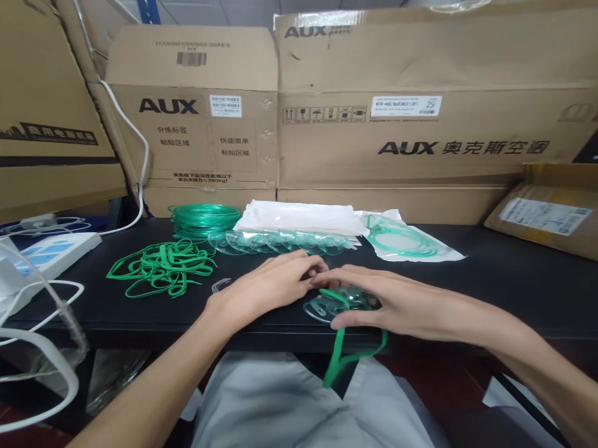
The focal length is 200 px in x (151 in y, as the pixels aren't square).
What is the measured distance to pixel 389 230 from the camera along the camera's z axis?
499mm

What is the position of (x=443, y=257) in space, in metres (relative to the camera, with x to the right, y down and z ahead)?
(0.271, 0.086, 0.396)

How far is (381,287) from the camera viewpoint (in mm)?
195

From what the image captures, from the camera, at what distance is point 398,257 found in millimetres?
368

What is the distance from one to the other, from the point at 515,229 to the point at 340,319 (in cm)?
60.6

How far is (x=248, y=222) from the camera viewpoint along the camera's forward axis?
1.356 ft

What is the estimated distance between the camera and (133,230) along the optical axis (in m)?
0.487

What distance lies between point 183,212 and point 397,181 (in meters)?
0.526

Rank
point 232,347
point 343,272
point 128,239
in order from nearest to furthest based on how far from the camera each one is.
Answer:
point 343,272
point 232,347
point 128,239

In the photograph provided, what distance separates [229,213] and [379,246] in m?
0.354

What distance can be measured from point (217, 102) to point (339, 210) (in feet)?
1.367

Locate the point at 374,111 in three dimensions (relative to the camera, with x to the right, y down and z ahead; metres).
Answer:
(0.161, -0.321, 0.442)

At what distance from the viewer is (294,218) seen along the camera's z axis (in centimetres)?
44.9

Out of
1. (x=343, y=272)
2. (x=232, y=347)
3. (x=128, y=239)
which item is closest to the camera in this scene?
(x=343, y=272)

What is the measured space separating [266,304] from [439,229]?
0.667 metres

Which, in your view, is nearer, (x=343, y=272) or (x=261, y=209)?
(x=343, y=272)

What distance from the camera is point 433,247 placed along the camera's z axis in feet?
1.416

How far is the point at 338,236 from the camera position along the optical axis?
372mm

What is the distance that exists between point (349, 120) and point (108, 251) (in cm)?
63.0

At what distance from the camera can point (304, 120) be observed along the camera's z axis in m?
0.448

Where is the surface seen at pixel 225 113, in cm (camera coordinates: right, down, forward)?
(-16.2, -31.9, 42.4)

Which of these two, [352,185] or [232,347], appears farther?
[352,185]
